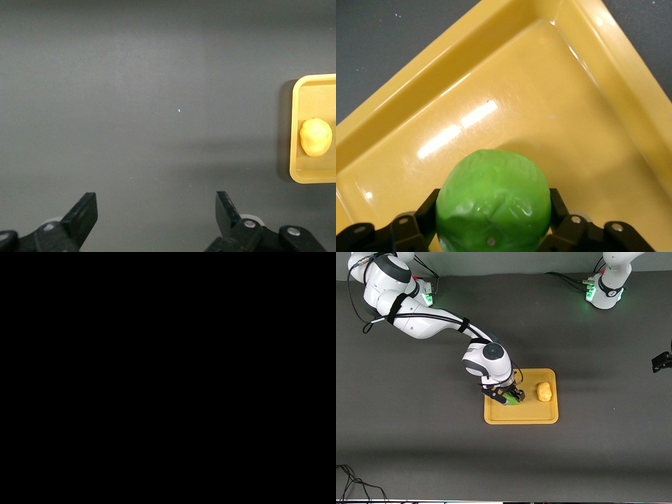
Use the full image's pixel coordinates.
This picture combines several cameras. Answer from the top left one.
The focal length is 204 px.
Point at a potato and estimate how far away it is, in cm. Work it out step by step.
Pixel: (315, 136)
Edge pixels: (315, 118), (315, 156)
Span in the image = 156 - 118 = 38 px
Real span ≈ 9.1 cm
Depth = focal length * real span / span in the image = 204 * 9.1 / 38 = 48.9 cm
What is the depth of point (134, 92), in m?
0.51
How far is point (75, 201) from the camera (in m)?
0.56
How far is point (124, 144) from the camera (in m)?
0.53
